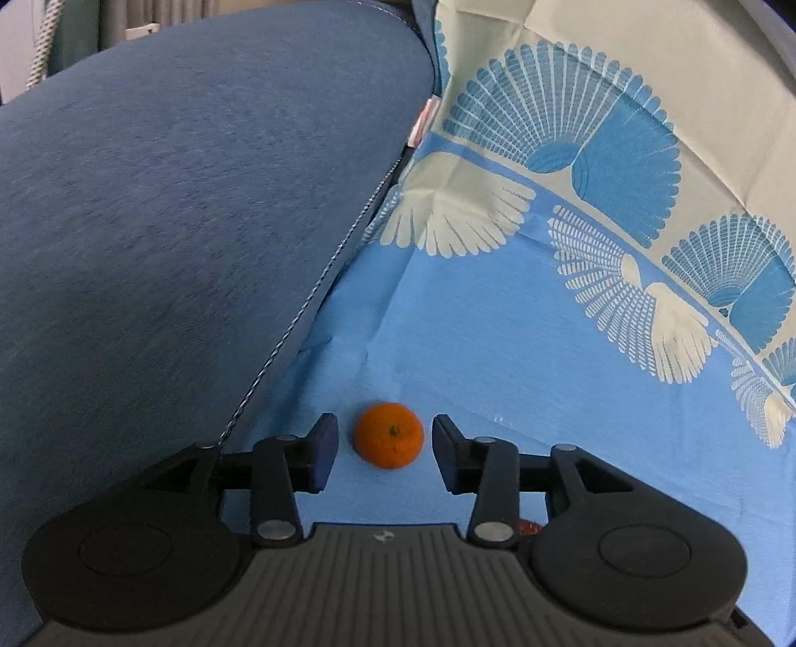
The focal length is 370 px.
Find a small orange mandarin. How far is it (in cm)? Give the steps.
Location: (390, 435)
Opposite edges: (359, 415), (418, 456)
Size in pixels = sqrt((418 - 359)^2 + (456 - 415)^2) = 72 px
Real size ≈ 4.0 cm
Depth = focal length * real size / size in pixels = 370 * 4.0 / 72 = 20.6 cm
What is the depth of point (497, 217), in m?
0.358
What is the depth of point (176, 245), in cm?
9.7
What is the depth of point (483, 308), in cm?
29.5
